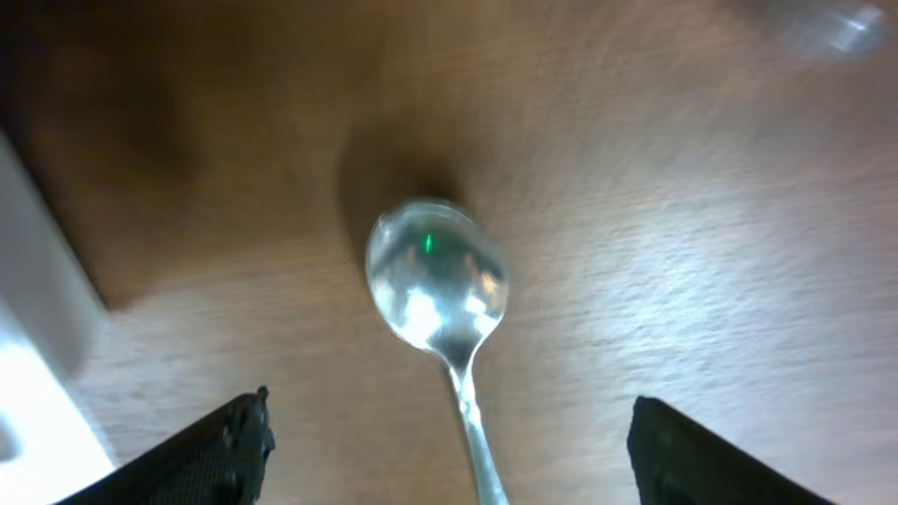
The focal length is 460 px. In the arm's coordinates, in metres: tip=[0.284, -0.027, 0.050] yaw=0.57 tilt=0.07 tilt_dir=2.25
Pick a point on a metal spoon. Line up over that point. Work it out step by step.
Metal spoon: at (435, 265)
Where the gripper would land: (446, 318)
Offset right in the picture: about -0.003 m
Offset up in the picture: about 0.015 m
Picture right, in the arm's axes = (cos(yaw), sin(yaw)) = (cos(0.57), sin(0.57)) = (0.842, 0.540)
Picture up, in the arm's axes = (-sin(yaw), cos(yaw)) = (-0.540, 0.842)
Move = offset right * picture right + offset up * picture up = -0.003 * (0.842, 0.540) + 0.015 * (-0.540, 0.842) = (-0.011, 0.011) m
Goal = tip + move = (0.284, -0.027) + (-0.011, 0.011) = (0.273, -0.016) m
Distance to move = sqrt((-0.011)^2 + 0.011^2) = 0.016 m
Lined up before moving (within 0.02 m)? 0.016 < 0.02, so yes
